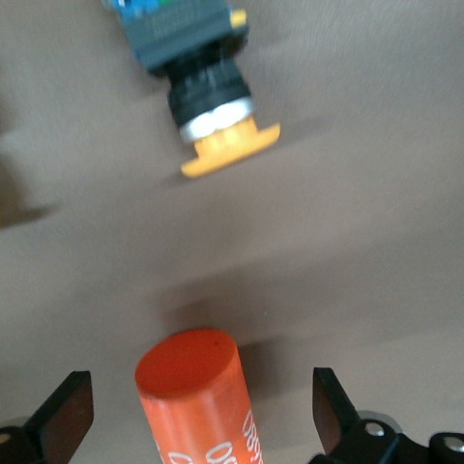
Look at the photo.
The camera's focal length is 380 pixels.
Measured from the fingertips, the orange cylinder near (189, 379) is 0.7 inches away.
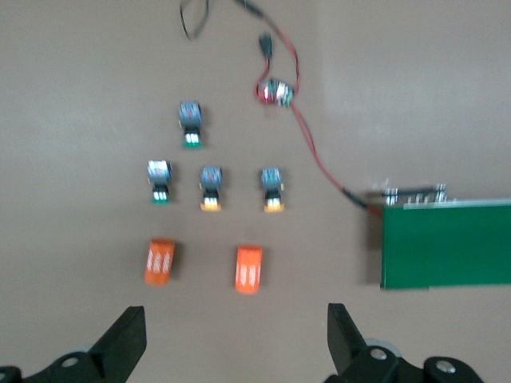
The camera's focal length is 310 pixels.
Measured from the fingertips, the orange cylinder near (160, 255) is 17.7 inches away.
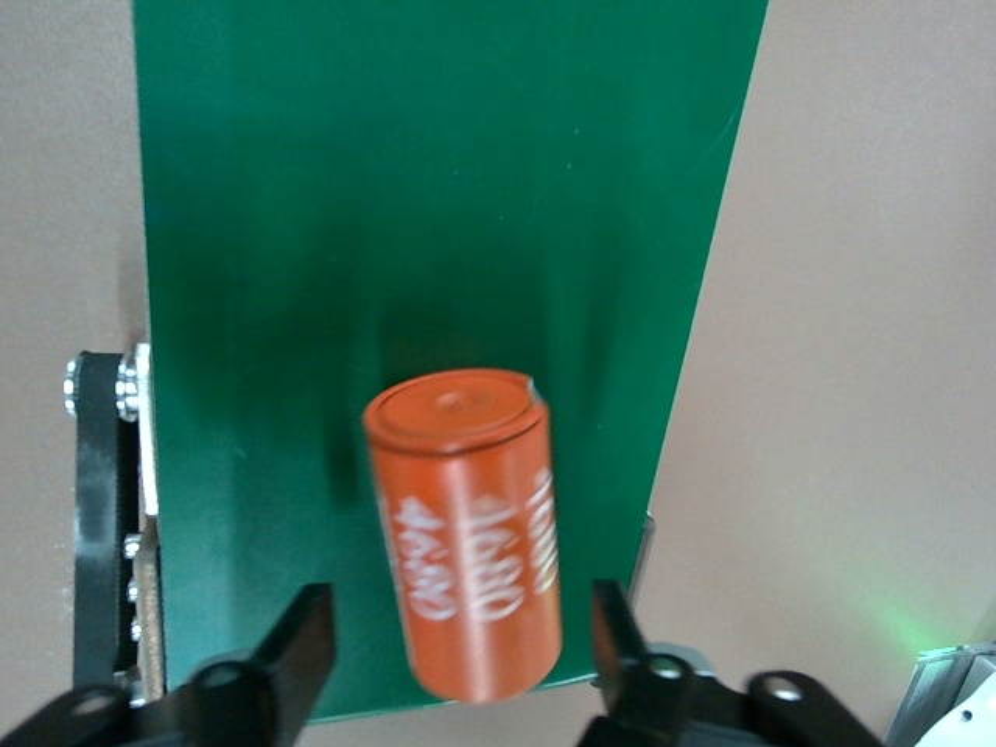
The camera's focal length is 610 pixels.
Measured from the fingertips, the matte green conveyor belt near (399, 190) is 4.4 inches away.
